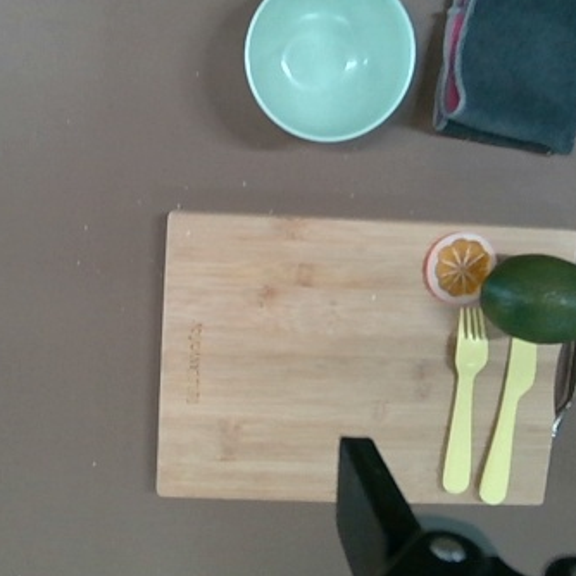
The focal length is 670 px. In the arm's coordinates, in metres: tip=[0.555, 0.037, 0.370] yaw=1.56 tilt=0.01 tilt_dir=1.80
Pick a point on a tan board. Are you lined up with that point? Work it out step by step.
Tan board: at (309, 337)
Where the gripper would land: (168, 235)
Gap right in the image ≈ 0.111 m
Gap up in the image ≈ -0.084 m
Image right, in the arm's axes = (cos(yaw), sin(yaw)) = (cos(1.56), sin(1.56)) = (0.011, 1.000)
Image up, in the arm's axes = (-sin(yaw), cos(yaw)) = (-1.000, 0.011)
Move = gap right · image right + gap up · image up = 0.111 · (0.011, 1.000) + (-0.084) · (-1.000, 0.011) = (0.085, 0.110) m
New position = tip + move = (0.555, 0.037) + (0.085, 0.110) = (0.640, 0.147) m
Distance to move = √(0.085² + 0.110²) = 0.139 m
Lined up (within 0.02 m)? 0.139 ≥ 0.02, so no
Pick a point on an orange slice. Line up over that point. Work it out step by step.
Orange slice: at (461, 257)
Where the gripper would land: (168, 235)
Gap right in the image ≈ 0.228 m
Gap up in the image ≈ -0.021 m
Image right, in the arm's axes = (cos(yaw), sin(yaw)) = (cos(1.56), sin(1.56)) = (0.011, 1.000)
Image up, in the arm's axes = (-sin(yaw), cos(yaw)) = (-1.000, 0.011)
Move = gap right · image right + gap up · image up = 0.228 · (0.011, 1.000) + (-0.021) · (-1.000, 0.011) = (0.024, 0.228) m
New position = tip + move = (0.555, 0.037) + (0.024, 0.228) = (0.579, 0.265) m
Distance to move = √(0.024² + 0.228²) = 0.229 m
Lined up already (within 0.02 m)? 0.229 ≥ 0.02, so no
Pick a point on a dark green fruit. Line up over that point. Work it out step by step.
Dark green fruit: at (538, 297)
Where the gripper would land: (168, 235)
Gap right in the image ≈ 0.263 m
Gap up in the image ≈ -0.040 m
Image right, in the arm's axes = (cos(yaw), sin(yaw)) = (cos(1.56), sin(1.56)) = (0.011, 1.000)
Image up, in the arm's axes = (-sin(yaw), cos(yaw)) = (-1.000, 0.011)
Move = gap right · image right + gap up · image up = 0.263 · (0.011, 1.000) + (-0.040) · (-1.000, 0.011) = (0.043, 0.263) m
New position = tip + move = (0.555, 0.037) + (0.043, 0.263) = (0.598, 0.300) m
Distance to move = √(0.043² + 0.263²) = 0.266 m
Lined up already (within 0.02 m)? 0.266 ≥ 0.02, so no
